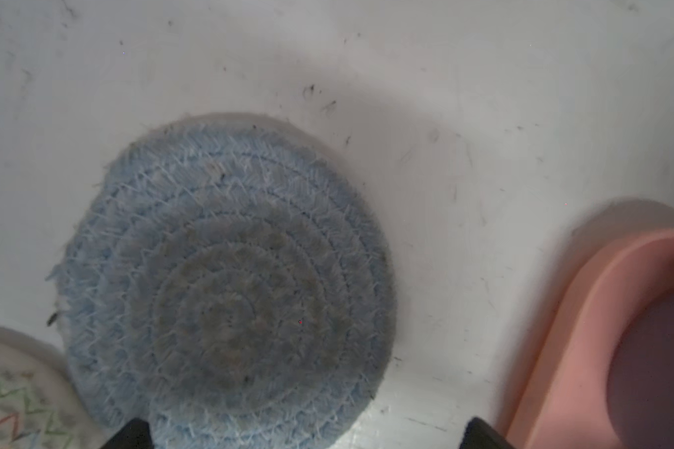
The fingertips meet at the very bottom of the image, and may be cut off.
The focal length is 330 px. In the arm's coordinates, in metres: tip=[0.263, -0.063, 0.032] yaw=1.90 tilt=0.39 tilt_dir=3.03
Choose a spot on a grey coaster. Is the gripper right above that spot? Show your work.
Grey coaster: at (224, 280)
Going straight down, the gripper lands at: (293, 393)
Offset right in the picture ≈ -0.023 m
Offset up in the picture ≈ 0.038 m
Picture right, in the arm's axes = (cos(yaw), sin(yaw)) = (cos(1.90), sin(1.90)) = (-0.323, 0.946)
Picture up, in the arm's axes = (-sin(yaw), cos(yaw)) = (-0.946, -0.323)
Move = offset right × picture right + offset up × picture up = -0.023 × (-0.323, 0.946) + 0.038 × (-0.946, -0.323) = (-0.029, -0.034) m
Goal = tip + move = (0.263, -0.063) + (-0.029, -0.034) = (0.234, -0.097) m
Distance to move = √((-0.029)² + (-0.034)²) = 0.045 m
Lined up (within 0.02 m)? 0.045 ≥ 0.02, so no
